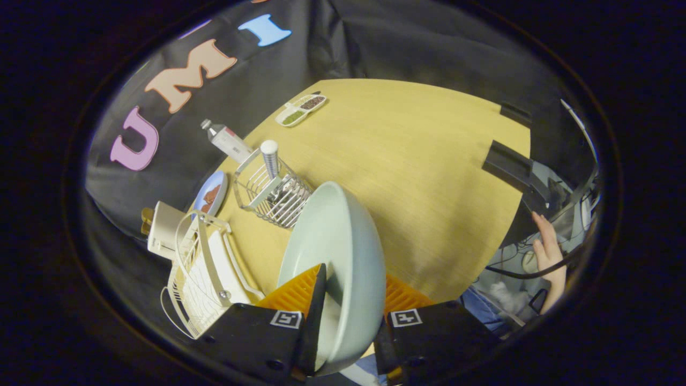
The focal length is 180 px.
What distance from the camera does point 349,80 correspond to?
50.6cm

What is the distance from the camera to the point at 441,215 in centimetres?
19.4

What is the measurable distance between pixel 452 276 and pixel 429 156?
0.648 ft

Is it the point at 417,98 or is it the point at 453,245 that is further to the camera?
the point at 417,98

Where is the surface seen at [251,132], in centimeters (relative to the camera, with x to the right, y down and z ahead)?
(-38.3, -31.3, 58.2)

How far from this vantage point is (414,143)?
26.5 centimetres

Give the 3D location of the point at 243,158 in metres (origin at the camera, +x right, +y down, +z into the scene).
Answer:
(-0.300, -0.139, 0.431)

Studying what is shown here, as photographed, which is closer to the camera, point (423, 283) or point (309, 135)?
point (423, 283)

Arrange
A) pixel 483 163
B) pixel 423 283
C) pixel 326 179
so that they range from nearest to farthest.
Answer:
pixel 423 283, pixel 483 163, pixel 326 179

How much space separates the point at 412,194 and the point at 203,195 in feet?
2.182

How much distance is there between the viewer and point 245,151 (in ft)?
1.404

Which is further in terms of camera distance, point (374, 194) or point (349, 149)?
point (349, 149)

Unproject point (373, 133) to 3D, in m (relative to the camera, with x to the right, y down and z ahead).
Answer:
(0.051, -0.146, 0.311)

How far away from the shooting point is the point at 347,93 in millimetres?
445

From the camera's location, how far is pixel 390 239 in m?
0.206

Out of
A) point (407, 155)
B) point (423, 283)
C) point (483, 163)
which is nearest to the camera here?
point (423, 283)

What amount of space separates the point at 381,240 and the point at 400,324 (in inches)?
6.20

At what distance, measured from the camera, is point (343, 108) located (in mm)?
400

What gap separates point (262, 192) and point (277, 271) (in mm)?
154

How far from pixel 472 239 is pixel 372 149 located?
0.745 ft

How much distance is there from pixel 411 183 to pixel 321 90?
57.2 centimetres

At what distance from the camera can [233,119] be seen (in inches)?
23.88

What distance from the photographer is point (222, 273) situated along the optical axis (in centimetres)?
25.2
